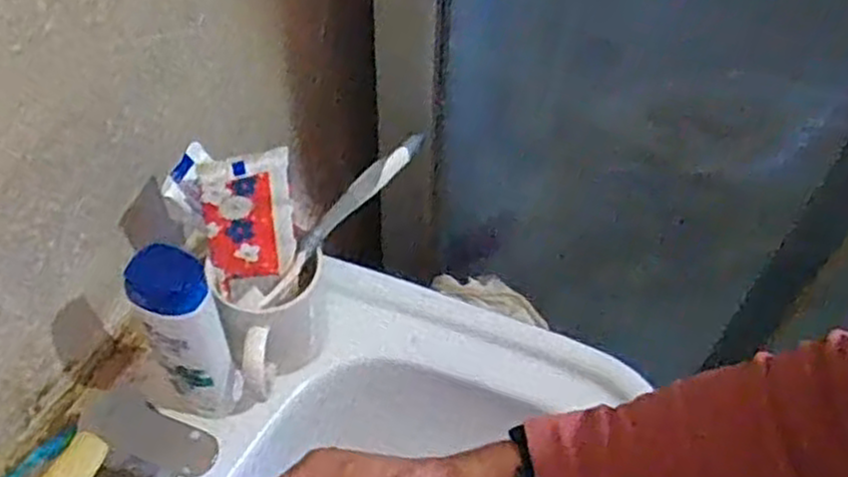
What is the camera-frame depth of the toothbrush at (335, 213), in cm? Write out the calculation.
Edge pixels: (419, 133), (257, 304)
True size across the view: about 16.3 cm
Size in pixels = sqrt((419 - 257)^2 + (304 - 133)^2) = 236 px
Focal length: about 780 px
Depth = focal length * true size / size in pixels = 780 * 16.3 / 236 = 53.9 cm
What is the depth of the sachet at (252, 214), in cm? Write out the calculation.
Edge pixels: (246, 155), (260, 291)
True size across the view: about 9.2 cm
Size in pixels = sqrt((260 - 246)^2 + (291 - 155)^2) = 137 px
Depth = focal length * true size / size in pixels = 780 * 9.2 / 137 = 52.4 cm
